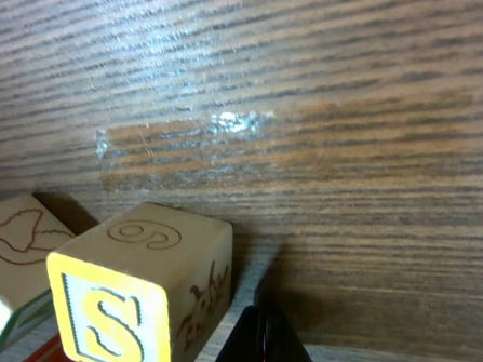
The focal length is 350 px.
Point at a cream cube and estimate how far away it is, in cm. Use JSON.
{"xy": [139, 273], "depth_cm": 6.8}
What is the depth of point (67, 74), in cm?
9.2
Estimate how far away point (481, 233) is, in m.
0.071
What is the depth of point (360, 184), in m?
0.076
